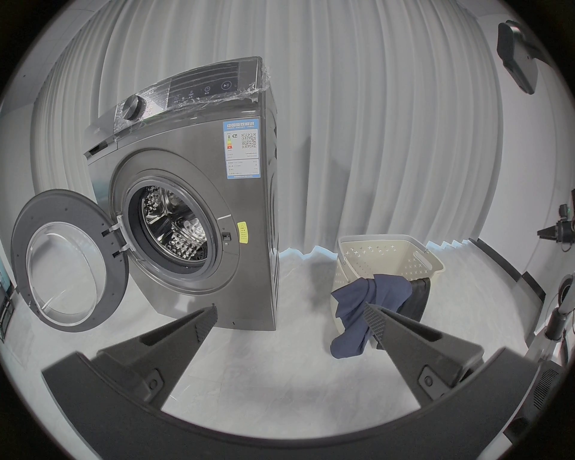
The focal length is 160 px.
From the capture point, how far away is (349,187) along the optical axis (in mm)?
818

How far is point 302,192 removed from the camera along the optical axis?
2.860 ft

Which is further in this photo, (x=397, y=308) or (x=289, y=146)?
(x=289, y=146)

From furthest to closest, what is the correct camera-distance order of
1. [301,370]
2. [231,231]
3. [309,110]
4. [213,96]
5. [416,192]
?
[416,192]
[309,110]
[301,370]
[231,231]
[213,96]

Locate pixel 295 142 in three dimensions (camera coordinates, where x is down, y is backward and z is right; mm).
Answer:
(-470, -771, 43)

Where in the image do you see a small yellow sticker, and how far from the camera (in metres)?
(242, 232), 0.343 metres

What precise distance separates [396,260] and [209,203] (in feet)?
2.56

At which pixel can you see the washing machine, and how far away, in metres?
[198, 197], 0.317 metres

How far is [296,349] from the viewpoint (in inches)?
20.19

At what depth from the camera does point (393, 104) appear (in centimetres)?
59.4

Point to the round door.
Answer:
[65, 260]

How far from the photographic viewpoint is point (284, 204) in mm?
933

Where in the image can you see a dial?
(131,108)

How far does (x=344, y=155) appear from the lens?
0.76m

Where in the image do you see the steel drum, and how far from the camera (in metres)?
[174,225], 0.670 metres

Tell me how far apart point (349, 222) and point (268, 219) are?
0.75 m

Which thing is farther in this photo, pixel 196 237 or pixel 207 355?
pixel 196 237

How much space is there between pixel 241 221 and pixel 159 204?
0.59 meters

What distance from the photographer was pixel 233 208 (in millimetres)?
318

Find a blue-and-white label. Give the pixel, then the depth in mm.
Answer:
(242,149), 262 mm

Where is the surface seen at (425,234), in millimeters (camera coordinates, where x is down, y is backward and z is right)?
(34, -1005, 1114)

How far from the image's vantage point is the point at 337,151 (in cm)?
77.7

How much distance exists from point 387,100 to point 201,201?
981 mm
